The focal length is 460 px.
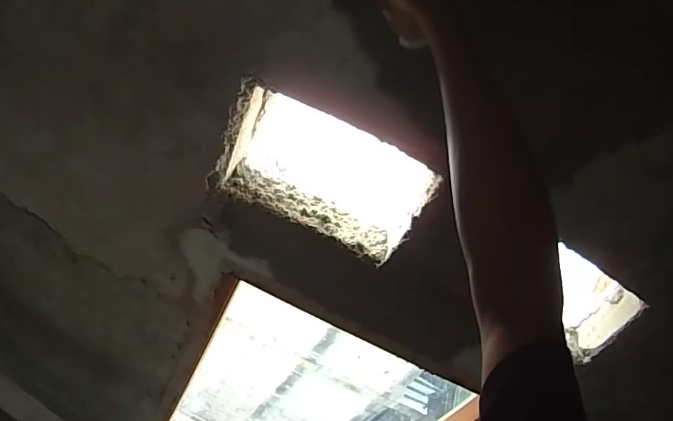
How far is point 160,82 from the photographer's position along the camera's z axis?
2.207ft

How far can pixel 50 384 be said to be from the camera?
142.5 cm

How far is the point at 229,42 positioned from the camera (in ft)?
2.024

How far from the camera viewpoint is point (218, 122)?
69.8cm

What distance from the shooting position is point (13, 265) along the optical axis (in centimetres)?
104.5

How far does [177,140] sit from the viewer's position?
2.403 feet

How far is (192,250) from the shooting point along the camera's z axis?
0.874 m

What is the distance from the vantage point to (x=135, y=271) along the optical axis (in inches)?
37.17

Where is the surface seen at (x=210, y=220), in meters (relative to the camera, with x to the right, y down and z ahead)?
(-0.231, 0.018, 0.818)

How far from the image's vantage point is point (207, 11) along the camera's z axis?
587 millimetres
